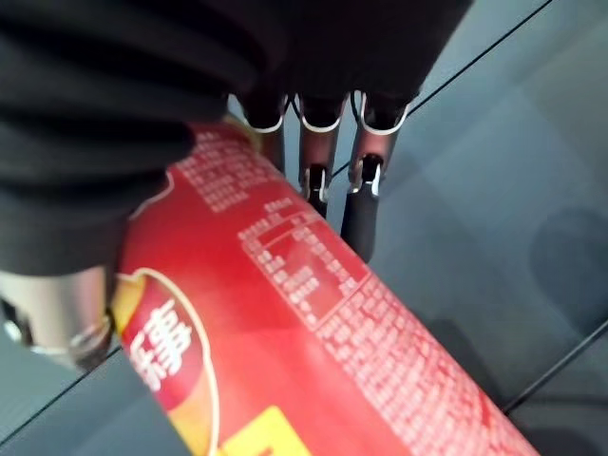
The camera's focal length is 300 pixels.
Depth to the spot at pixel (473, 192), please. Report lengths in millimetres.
255 millimetres.
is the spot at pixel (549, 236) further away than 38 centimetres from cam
No.
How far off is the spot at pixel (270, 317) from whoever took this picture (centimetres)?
6.8 centimetres.
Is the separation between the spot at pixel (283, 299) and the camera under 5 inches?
Yes.
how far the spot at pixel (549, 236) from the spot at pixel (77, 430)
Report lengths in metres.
0.434 metres.
